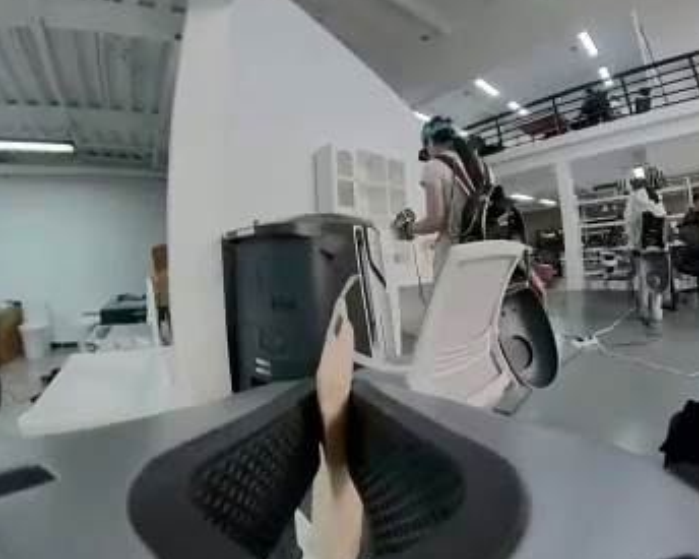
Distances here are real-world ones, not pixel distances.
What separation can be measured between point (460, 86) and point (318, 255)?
7.19 m

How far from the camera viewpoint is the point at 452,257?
0.69 meters

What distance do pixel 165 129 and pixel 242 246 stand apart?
8.912 feet

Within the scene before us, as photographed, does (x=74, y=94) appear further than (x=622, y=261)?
No

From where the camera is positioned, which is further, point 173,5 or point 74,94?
point 74,94

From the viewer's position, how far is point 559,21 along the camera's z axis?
3841 mm

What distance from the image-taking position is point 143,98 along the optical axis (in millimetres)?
2436

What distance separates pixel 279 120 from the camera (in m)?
2.33

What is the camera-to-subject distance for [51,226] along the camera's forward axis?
121.55 inches

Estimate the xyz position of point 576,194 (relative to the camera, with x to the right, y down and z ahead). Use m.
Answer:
(4.186, -1.440, 4.788)

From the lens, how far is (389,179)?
2882mm

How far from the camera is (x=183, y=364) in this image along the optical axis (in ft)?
4.23

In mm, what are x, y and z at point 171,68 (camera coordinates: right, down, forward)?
(-1452, -1675, 1902)

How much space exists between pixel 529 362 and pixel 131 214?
4.76m

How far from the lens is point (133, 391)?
0.82 metres

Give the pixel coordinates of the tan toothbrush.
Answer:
(334, 480)

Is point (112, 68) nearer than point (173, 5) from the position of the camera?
No

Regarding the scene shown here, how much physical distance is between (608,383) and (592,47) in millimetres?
6629
